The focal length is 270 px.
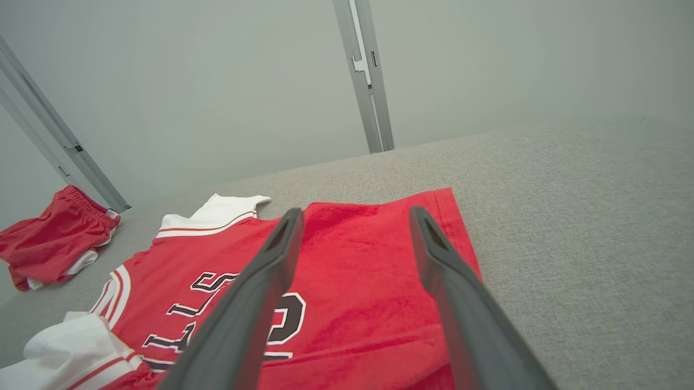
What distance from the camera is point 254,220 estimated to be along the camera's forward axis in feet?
1.130

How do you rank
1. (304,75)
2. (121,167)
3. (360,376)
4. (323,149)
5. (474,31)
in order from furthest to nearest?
1. (121,167)
2. (323,149)
3. (304,75)
4. (474,31)
5. (360,376)

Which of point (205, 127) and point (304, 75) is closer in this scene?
point (304, 75)

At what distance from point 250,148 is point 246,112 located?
112 millimetres

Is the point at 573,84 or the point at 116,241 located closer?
the point at 116,241

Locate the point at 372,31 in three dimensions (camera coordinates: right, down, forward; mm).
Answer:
(59, -383, 627)

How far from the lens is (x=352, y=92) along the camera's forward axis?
2.307ft

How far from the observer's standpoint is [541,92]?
0.644 m

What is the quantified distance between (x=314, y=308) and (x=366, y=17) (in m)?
0.645

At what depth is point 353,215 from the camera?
0.292 meters

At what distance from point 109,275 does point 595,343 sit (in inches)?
20.49

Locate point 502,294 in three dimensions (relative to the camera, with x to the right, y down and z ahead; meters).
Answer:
(0.115, 0.075, 0.196)

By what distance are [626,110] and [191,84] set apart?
44.60 inches

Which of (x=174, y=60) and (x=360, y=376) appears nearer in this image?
(x=360, y=376)

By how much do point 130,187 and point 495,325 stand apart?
1.213m

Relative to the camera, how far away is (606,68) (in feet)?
1.951

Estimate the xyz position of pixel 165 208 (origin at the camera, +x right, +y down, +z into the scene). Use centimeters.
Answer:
(-34.9, 2.9, 50.6)

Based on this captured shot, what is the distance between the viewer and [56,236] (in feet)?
1.311

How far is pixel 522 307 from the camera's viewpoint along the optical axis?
0.608ft

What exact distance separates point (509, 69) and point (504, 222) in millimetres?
549

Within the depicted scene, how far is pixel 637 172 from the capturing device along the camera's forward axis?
264 mm

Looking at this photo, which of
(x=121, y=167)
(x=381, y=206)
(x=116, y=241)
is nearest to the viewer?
(x=381, y=206)

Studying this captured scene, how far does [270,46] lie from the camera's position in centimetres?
66.4
